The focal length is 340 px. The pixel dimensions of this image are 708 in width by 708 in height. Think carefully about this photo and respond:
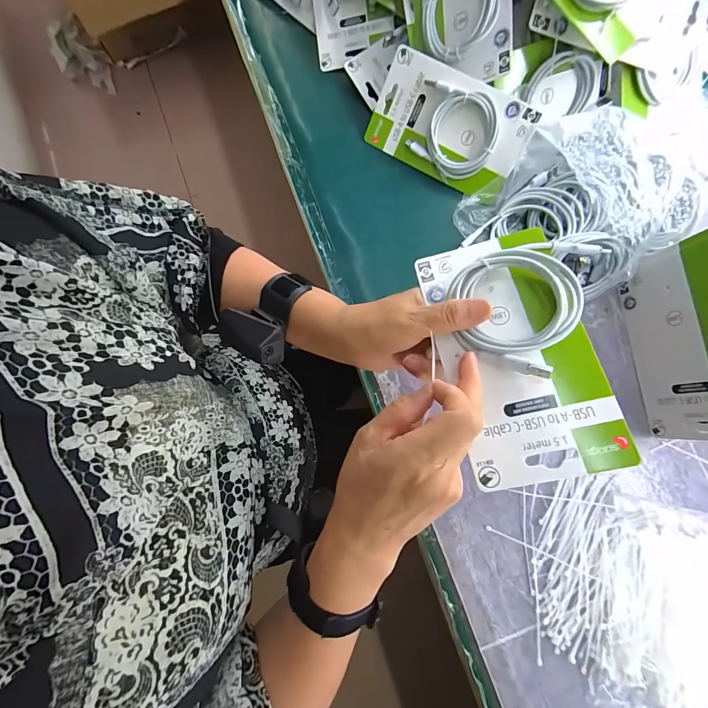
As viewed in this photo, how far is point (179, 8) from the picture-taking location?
1150 mm

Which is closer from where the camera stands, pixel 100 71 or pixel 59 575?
pixel 59 575

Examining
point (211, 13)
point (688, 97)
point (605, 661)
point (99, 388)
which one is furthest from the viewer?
point (211, 13)

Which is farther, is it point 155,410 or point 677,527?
point 677,527

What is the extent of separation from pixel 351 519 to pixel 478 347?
0.148 meters

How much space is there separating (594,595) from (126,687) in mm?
384

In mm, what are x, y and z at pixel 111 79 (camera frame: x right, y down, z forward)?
(-960, -1085, 1334)

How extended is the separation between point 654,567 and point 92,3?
199.6cm

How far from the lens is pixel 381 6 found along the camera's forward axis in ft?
1.382

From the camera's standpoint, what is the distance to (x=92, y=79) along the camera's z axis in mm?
1319

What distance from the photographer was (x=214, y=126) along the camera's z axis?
59.90 inches

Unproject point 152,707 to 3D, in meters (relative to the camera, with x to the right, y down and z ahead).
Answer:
(-0.102, 0.179, 0.168)

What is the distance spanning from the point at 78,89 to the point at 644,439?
6.746 feet

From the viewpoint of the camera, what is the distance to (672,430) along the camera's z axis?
0.341 metres

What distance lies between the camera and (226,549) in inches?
9.14

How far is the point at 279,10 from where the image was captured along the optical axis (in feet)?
1.549

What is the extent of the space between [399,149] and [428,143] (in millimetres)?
36

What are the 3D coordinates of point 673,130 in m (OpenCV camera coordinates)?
(0.369, -0.258, 0.393)

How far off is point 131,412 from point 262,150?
1.721 m

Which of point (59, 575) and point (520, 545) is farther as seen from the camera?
point (520, 545)

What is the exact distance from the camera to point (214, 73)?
1349 millimetres

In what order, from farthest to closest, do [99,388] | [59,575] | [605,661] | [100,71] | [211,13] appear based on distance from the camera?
[100,71] > [211,13] > [605,661] > [99,388] > [59,575]

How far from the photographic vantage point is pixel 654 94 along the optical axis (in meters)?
0.377
